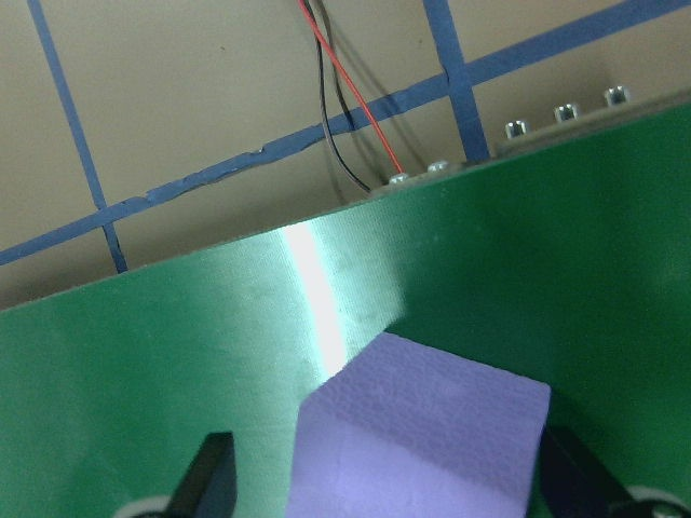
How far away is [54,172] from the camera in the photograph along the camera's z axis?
339 mm

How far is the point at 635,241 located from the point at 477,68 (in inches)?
4.23

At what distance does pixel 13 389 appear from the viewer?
0.939 feet

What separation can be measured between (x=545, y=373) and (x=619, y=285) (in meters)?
0.04

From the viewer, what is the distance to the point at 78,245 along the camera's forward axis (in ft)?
1.13

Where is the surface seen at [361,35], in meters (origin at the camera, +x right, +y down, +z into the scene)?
(0.005, -0.104, 0.232)

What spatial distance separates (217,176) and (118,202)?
8.3 cm

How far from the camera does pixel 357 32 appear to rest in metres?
0.23

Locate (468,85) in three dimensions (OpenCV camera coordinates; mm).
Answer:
(51, -75, 217)

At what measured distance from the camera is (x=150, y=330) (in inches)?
9.09

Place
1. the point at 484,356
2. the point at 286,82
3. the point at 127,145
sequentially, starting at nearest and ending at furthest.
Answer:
1. the point at 484,356
2. the point at 286,82
3. the point at 127,145

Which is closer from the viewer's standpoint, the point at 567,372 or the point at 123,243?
the point at 567,372

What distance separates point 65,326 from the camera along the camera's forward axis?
10.08 inches

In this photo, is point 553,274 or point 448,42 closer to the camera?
point 553,274

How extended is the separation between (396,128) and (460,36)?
0.156 ft

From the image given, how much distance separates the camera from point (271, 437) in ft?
0.70

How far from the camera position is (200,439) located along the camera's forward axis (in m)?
0.23

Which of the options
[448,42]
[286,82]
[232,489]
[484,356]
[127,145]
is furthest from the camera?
[127,145]

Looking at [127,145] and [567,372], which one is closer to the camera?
[567,372]

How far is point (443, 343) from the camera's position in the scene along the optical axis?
17.3cm

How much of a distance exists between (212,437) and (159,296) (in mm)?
103

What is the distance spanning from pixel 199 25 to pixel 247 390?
19.3 centimetres

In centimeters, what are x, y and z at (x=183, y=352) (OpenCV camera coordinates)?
(-7.5, 4.2, 22.5)
